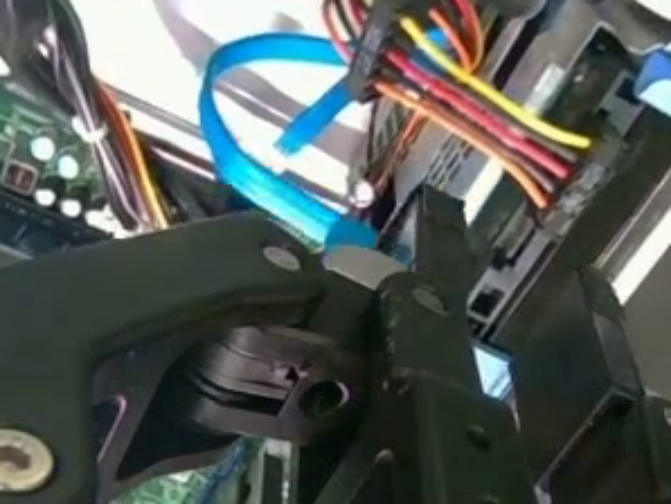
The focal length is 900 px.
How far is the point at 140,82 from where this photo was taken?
1.101ft

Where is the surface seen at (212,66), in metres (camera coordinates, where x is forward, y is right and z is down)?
(0.193, -0.025, -0.038)

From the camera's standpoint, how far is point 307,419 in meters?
0.112

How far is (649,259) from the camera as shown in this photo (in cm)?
19.2

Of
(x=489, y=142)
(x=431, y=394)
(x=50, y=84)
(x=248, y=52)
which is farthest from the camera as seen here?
(x=50, y=84)

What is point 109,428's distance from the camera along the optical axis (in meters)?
0.094

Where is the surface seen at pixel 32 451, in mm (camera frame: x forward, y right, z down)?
(73, -24, 16)

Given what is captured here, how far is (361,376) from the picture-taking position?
113 mm

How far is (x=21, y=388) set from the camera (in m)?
0.078

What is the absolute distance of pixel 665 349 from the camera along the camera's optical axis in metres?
0.269

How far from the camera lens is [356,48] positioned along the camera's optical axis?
18.1 cm

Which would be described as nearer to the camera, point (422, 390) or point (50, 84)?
point (422, 390)

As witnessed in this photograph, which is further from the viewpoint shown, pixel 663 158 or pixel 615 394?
pixel 663 158

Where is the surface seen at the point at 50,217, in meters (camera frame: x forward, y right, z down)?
(0.332, -0.100, -0.012)

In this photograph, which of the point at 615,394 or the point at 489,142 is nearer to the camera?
the point at 615,394

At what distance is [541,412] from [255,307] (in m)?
0.057

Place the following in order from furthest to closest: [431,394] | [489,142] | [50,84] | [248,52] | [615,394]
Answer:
[50,84]
[248,52]
[489,142]
[615,394]
[431,394]

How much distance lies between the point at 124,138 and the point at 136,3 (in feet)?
0.242

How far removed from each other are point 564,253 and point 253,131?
126mm

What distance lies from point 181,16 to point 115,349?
256mm

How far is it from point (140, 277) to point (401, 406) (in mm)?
31

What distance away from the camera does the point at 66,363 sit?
0.270 feet

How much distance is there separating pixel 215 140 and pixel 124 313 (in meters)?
0.091
